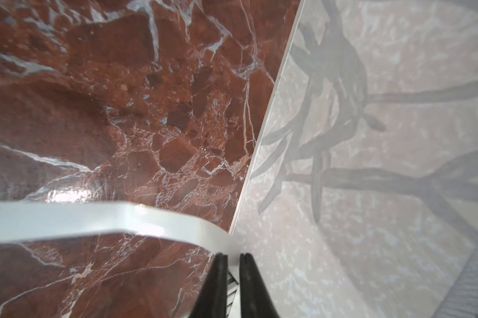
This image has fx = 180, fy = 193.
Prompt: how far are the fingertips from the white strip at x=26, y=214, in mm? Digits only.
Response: 144

